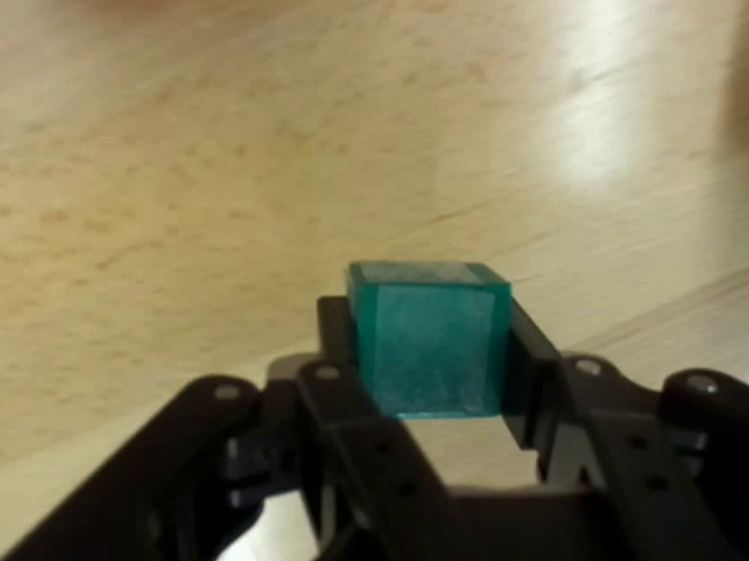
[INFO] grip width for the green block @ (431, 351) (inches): 1.3
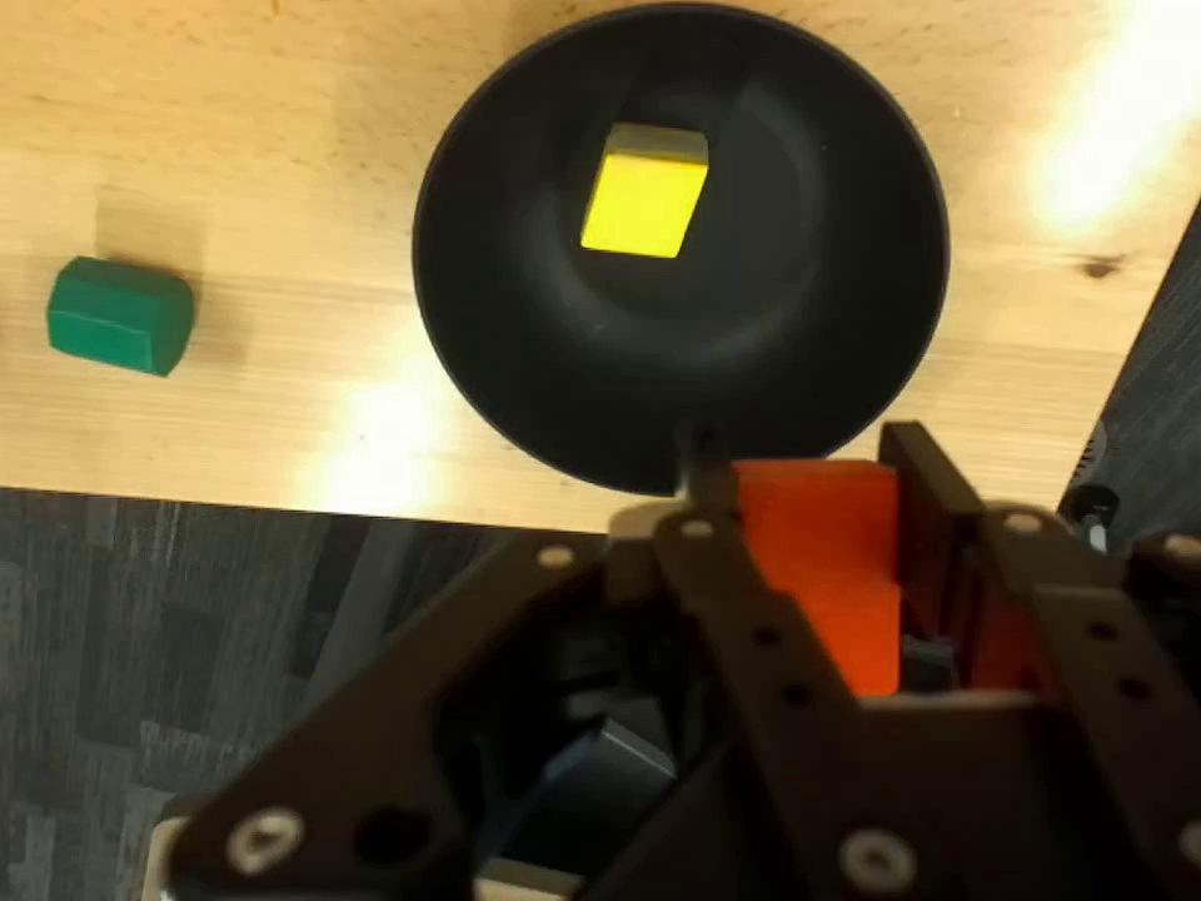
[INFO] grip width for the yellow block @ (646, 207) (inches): 1.3
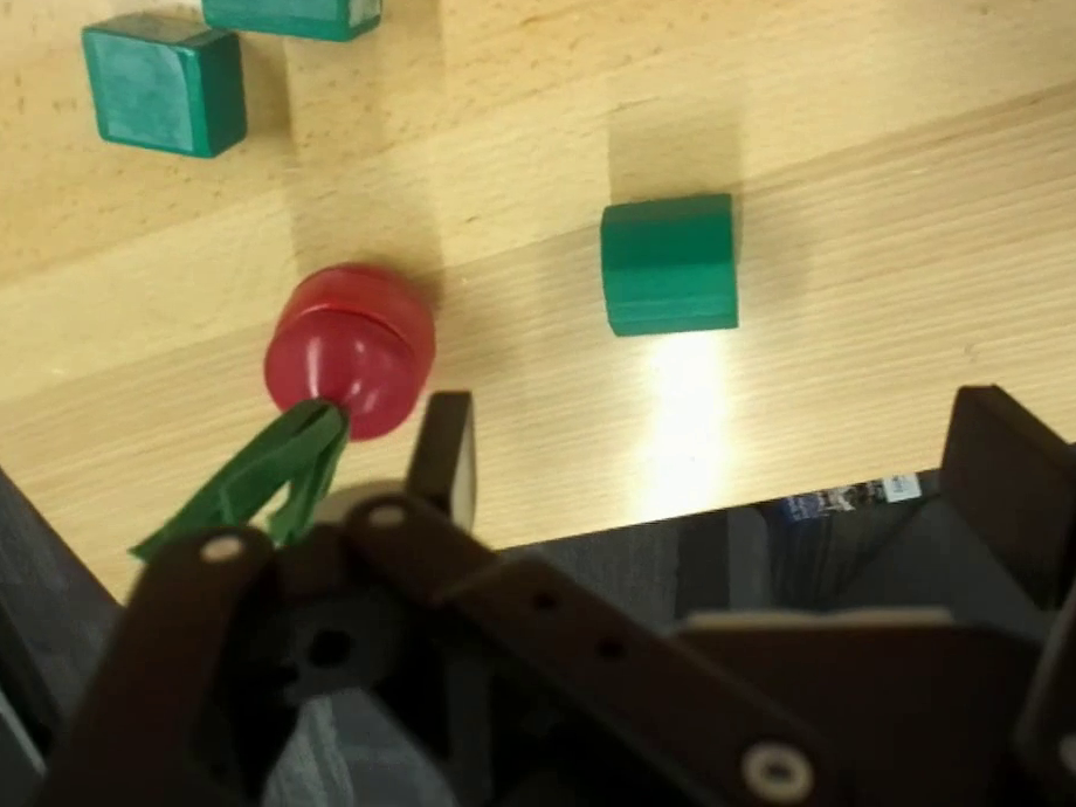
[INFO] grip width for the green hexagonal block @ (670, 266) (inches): 1.4
